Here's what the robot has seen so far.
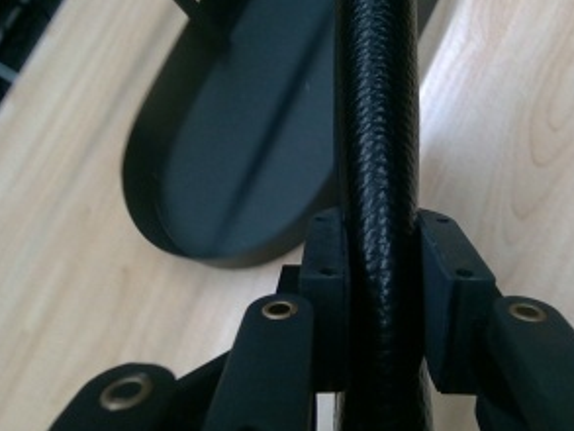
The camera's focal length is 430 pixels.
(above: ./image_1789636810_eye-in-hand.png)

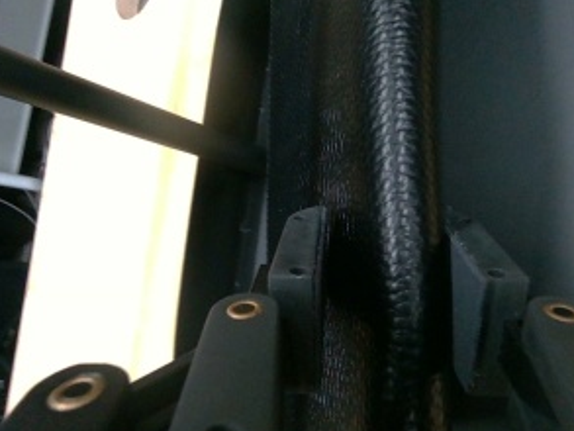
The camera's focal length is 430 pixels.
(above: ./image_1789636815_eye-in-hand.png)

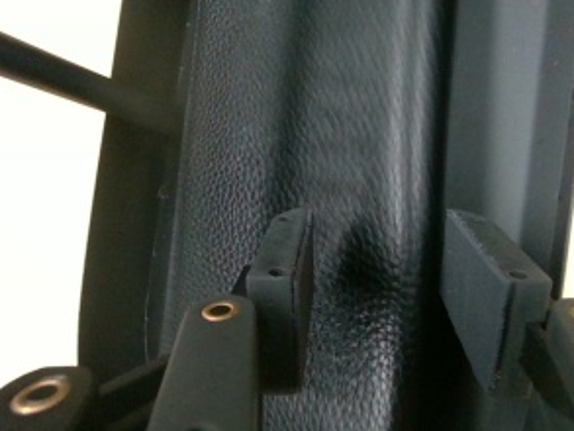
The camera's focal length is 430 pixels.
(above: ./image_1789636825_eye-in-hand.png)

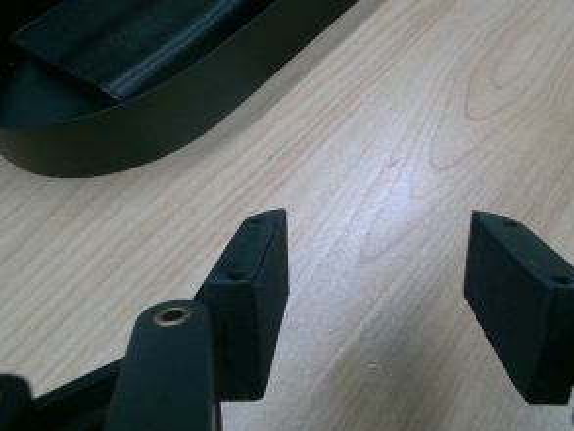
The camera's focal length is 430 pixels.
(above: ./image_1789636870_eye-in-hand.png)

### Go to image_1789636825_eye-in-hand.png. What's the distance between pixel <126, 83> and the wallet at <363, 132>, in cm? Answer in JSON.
{"result_cm": 10.1}

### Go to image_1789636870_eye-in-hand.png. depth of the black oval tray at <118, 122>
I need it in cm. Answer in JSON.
{"result_cm": 17.2}

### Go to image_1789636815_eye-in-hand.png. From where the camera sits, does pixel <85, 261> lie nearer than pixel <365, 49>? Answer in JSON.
{"result": false}

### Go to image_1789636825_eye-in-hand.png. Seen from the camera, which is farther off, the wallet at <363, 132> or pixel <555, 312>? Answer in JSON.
{"result": "wallet at <363, 132>"}

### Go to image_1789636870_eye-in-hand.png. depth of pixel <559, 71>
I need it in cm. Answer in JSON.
{"result_cm": 16.6}

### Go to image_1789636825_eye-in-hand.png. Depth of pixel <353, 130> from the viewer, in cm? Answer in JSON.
{"result_cm": 10.8}

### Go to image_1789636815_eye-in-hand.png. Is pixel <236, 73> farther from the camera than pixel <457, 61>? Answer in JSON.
{"result": true}

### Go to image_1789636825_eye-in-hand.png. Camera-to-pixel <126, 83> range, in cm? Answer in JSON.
{"result_cm": 16.4}

